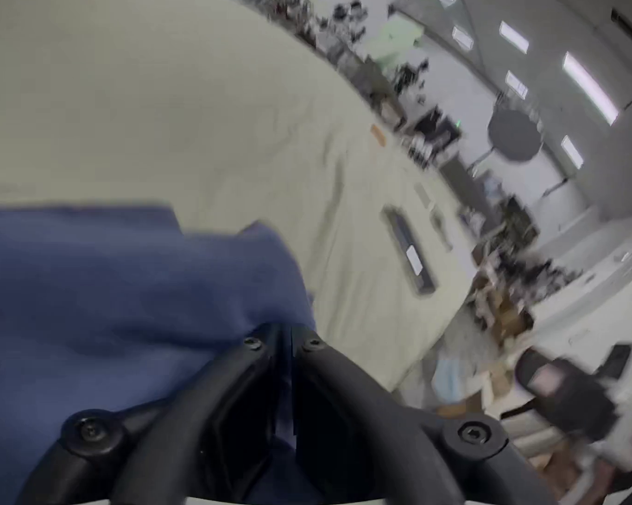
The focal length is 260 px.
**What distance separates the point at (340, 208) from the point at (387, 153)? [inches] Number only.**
17.7

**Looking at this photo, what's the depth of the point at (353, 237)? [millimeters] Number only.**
294

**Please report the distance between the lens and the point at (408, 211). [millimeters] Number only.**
506

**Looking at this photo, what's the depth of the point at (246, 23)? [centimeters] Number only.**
48.5

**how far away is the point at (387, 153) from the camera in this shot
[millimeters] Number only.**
664

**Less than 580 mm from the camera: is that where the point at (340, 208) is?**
Yes.

